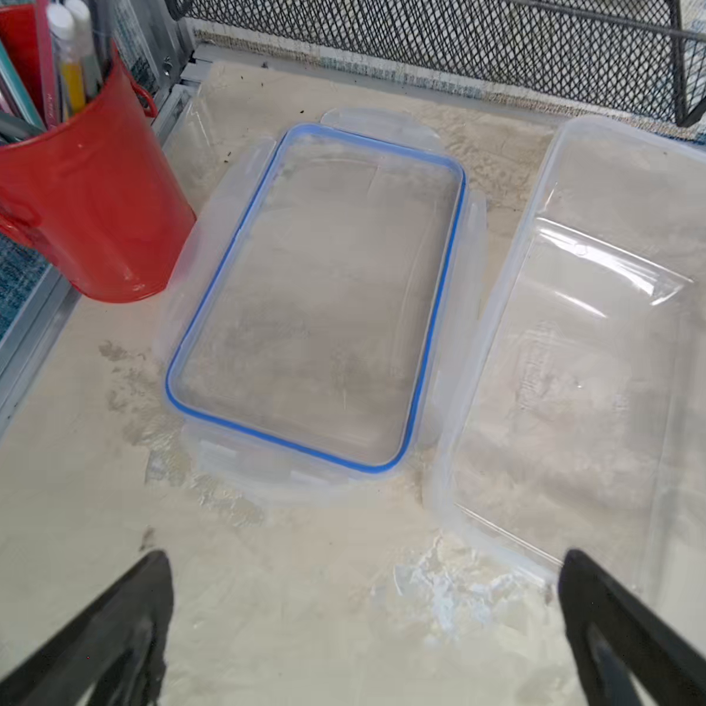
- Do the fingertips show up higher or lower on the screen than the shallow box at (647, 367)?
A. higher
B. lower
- B
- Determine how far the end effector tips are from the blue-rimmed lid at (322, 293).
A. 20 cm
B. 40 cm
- A
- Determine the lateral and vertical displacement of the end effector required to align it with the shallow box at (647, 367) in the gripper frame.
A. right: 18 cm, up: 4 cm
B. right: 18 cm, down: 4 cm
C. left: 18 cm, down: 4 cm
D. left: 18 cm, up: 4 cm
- B
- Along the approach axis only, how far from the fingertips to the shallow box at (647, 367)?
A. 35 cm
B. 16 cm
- B
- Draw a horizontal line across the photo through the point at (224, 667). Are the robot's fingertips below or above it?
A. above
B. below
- A
